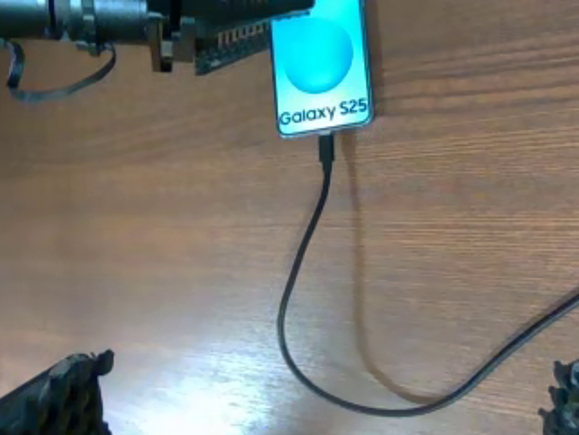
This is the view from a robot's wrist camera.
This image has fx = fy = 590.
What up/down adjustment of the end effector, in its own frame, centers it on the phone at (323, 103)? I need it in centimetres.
5 centimetres down.
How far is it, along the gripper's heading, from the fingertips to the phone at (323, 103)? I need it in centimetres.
31 centimetres.
